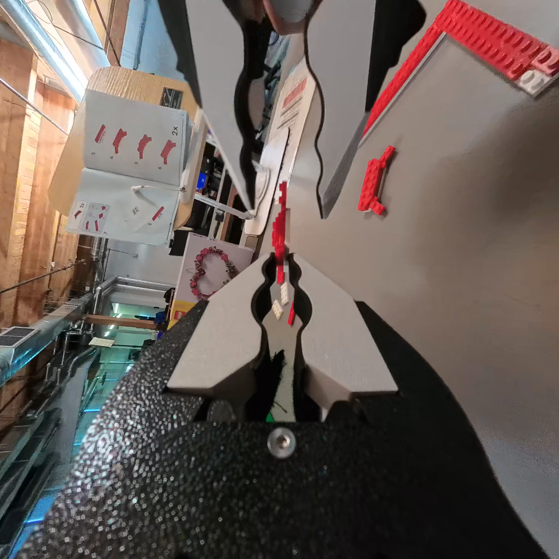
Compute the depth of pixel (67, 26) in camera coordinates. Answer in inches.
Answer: 122.2 inches
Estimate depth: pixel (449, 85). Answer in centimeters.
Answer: 17.8 centimeters
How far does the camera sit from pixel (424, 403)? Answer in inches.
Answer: 2.4 inches
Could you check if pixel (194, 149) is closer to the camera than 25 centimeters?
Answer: no
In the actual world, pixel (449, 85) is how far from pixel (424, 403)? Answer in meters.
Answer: 0.233 meters
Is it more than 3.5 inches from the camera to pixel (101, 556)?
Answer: no
